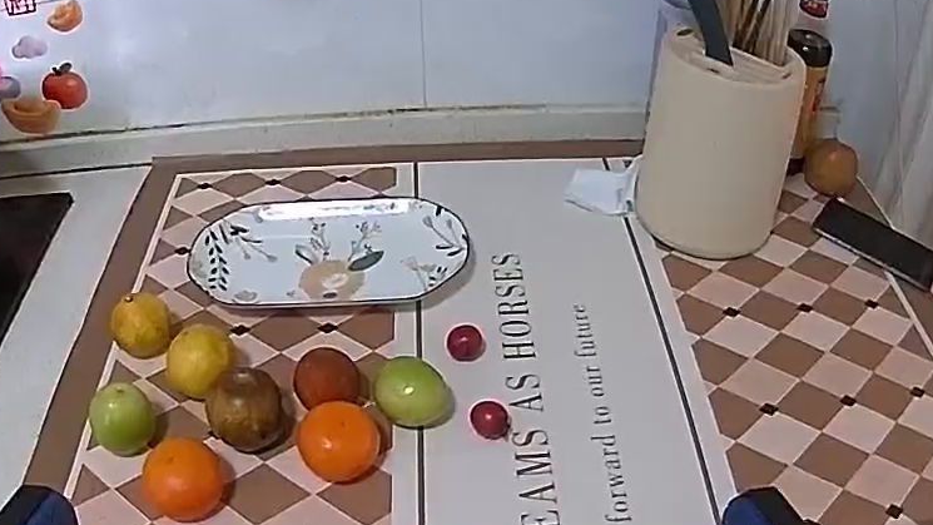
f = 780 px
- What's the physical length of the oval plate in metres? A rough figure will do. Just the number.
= 0.28
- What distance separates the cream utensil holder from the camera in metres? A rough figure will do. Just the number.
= 0.67
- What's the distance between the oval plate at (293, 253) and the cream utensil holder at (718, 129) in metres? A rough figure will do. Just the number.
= 0.43
